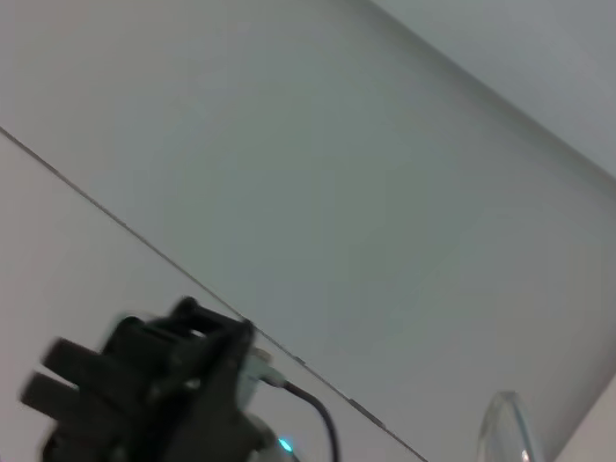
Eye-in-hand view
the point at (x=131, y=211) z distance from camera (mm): 766
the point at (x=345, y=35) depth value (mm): 772
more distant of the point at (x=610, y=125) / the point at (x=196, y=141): point at (x=196, y=141)
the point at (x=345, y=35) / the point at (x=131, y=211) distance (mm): 304
